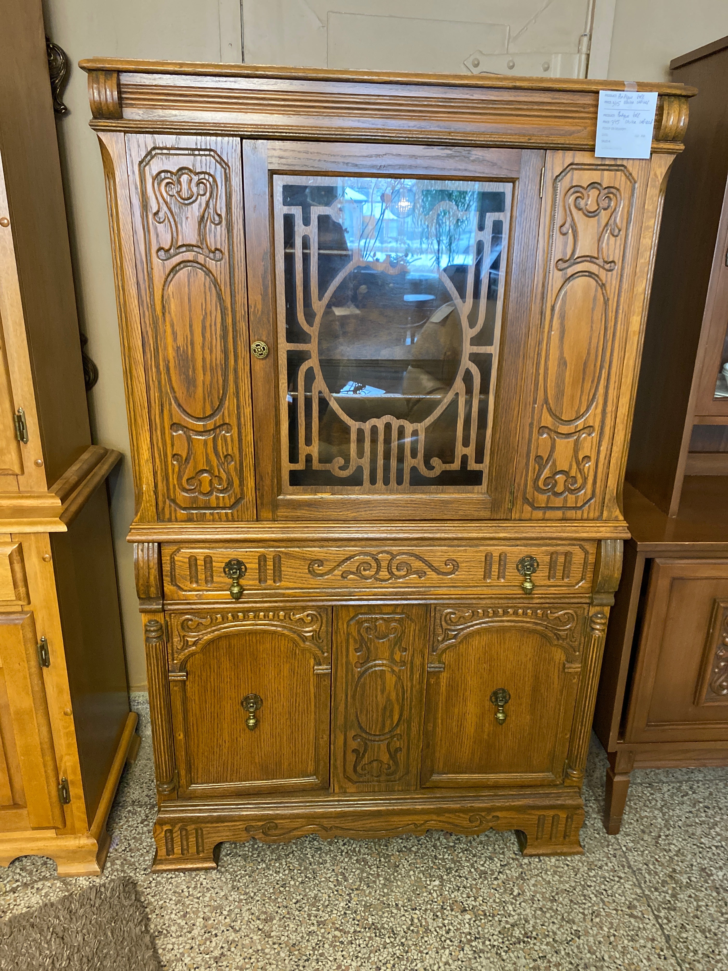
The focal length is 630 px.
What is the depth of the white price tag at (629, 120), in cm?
124.2
